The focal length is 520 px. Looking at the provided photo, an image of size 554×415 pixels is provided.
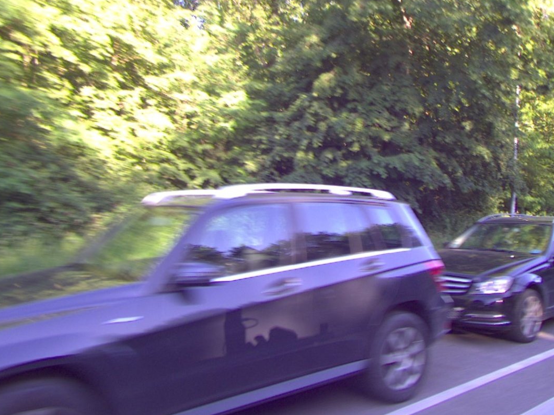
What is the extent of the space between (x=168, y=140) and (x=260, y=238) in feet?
41.4

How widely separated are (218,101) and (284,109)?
2738mm

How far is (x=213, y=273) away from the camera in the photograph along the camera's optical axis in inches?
179

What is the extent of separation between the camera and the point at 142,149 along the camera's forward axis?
1690cm

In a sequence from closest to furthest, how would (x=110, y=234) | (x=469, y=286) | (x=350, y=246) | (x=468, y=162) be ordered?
1. (x=110, y=234)
2. (x=350, y=246)
3. (x=469, y=286)
4. (x=468, y=162)

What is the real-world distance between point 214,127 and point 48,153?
5.69 m

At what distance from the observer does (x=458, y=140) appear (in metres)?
15.7

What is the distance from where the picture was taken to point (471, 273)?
5997mm

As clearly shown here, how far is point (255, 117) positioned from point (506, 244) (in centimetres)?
977

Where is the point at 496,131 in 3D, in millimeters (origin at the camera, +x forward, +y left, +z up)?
(14959, -6378, 2138)

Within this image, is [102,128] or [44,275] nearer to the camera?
[44,275]

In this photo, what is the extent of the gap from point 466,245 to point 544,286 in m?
1.22

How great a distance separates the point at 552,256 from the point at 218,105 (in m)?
11.9

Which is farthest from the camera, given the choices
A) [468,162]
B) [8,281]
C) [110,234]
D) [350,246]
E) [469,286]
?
[468,162]

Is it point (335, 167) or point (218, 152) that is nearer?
point (335, 167)

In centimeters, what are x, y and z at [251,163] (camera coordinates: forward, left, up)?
(1546, 76, 126)

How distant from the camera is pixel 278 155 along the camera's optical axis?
14506 mm

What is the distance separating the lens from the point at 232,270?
13.9ft

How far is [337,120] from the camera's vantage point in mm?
13720

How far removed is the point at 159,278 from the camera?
4.53m

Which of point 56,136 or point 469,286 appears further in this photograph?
point 56,136

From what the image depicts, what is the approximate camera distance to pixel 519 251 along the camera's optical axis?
6525 millimetres

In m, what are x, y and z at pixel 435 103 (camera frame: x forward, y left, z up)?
(14.36, -4.41, 2.80)
